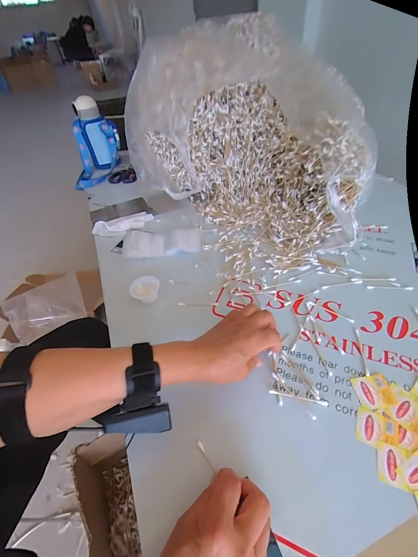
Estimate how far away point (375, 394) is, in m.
0.328
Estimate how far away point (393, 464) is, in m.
0.277
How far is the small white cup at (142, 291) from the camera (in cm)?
47.2
